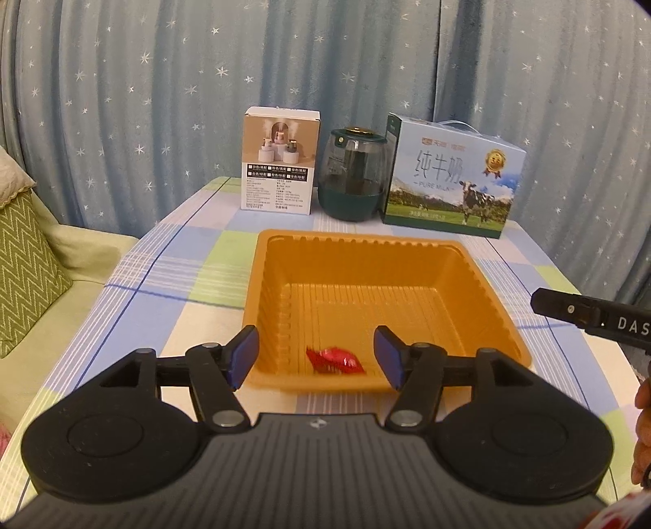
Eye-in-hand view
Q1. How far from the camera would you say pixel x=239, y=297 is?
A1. 36.9cm.

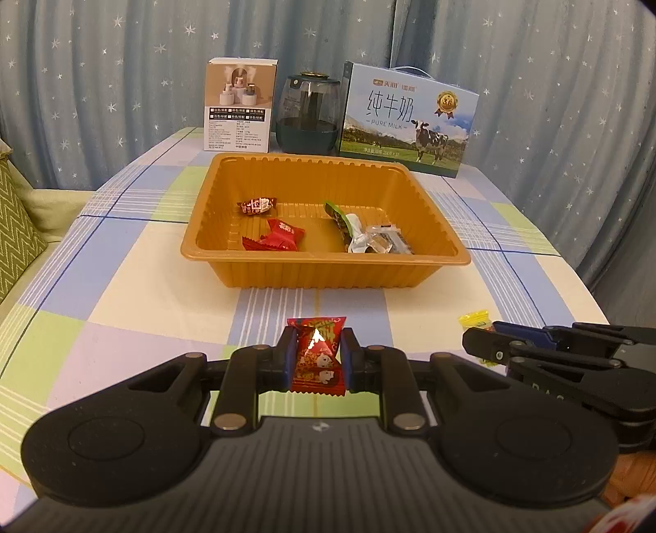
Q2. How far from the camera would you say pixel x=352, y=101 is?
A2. 53.1cm.

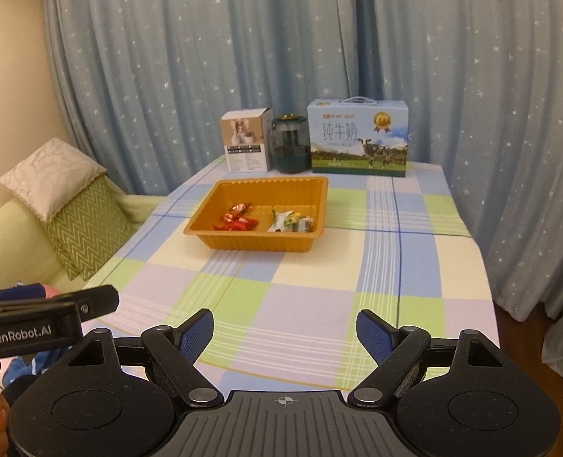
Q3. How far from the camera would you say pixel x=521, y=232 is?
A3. 91.5cm.

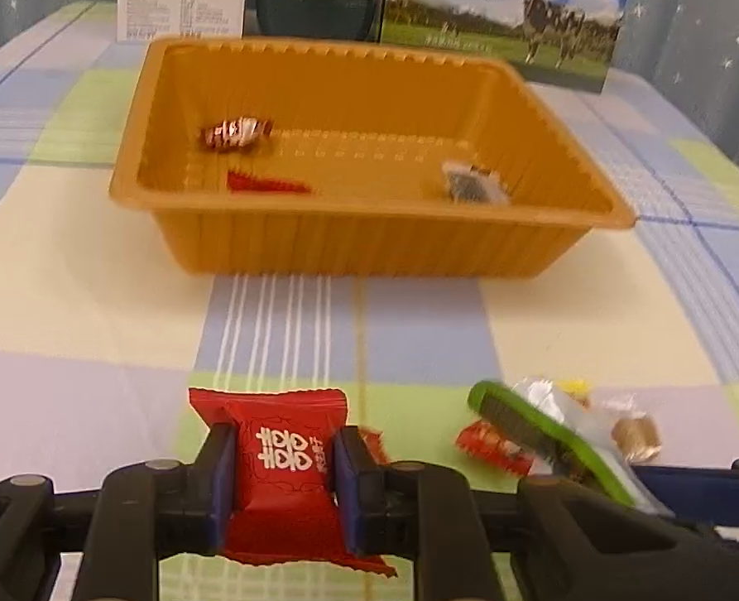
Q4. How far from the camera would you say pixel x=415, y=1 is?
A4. 59.1cm.

